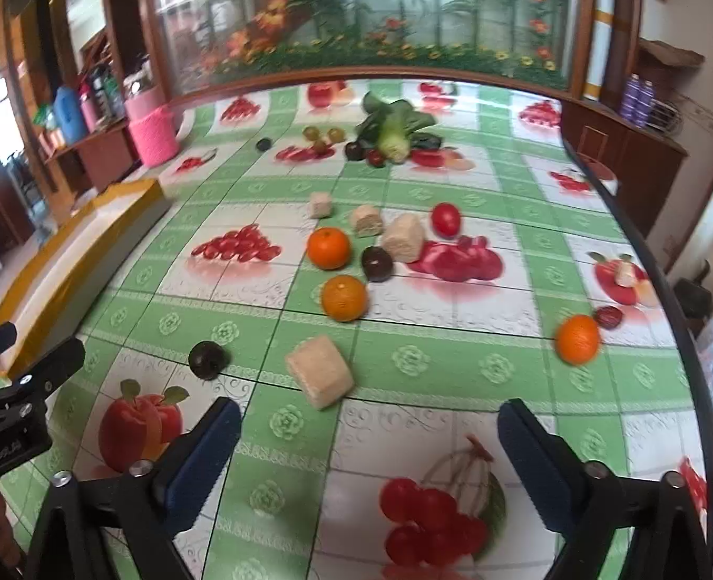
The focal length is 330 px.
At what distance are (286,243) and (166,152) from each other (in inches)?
15.56

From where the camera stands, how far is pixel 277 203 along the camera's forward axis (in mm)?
333

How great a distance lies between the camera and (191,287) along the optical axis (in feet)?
0.84

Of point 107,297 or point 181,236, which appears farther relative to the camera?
point 181,236

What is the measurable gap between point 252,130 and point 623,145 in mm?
1328

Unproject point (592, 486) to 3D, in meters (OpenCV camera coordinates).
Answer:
(0.056, 0.046, 0.051)

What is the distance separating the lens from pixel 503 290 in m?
0.24

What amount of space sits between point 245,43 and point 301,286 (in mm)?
1308

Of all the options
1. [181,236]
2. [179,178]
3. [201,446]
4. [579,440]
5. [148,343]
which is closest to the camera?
[201,446]

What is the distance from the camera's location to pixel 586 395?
0.554ft

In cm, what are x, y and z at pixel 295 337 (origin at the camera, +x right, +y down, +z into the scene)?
(-4.2, 3.2, 21.8)

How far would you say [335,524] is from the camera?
13.4 centimetres

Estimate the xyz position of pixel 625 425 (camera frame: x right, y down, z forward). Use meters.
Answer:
(0.182, 0.089, 0.148)

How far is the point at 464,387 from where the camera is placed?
0.18m

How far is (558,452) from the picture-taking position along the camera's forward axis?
66mm

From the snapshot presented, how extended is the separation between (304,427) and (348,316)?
78 mm

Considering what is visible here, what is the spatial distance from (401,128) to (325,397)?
349 millimetres

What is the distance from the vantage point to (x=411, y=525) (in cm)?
13.2

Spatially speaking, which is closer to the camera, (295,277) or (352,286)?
(352,286)

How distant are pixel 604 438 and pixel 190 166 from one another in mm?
595

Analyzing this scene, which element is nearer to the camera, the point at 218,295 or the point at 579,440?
the point at 579,440

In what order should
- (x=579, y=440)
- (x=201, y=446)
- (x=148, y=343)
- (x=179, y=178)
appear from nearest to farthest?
(x=201, y=446) < (x=579, y=440) < (x=148, y=343) < (x=179, y=178)

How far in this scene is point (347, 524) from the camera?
13.4 centimetres
